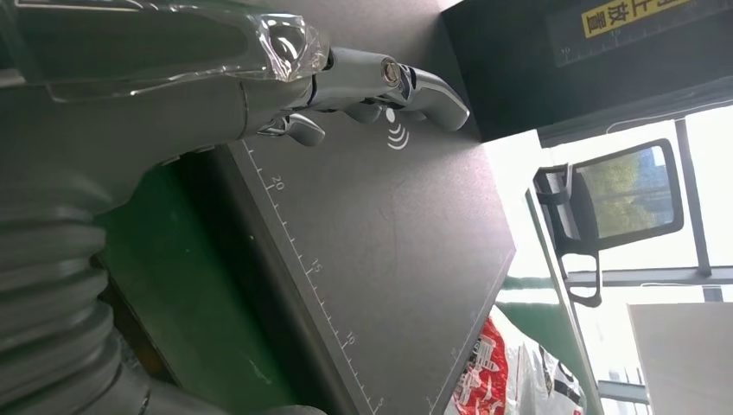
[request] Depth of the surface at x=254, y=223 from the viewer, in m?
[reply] 0.198 meters
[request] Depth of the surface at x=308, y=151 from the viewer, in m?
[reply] 0.233 meters
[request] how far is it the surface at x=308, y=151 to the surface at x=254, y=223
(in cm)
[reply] 6.0 centimeters
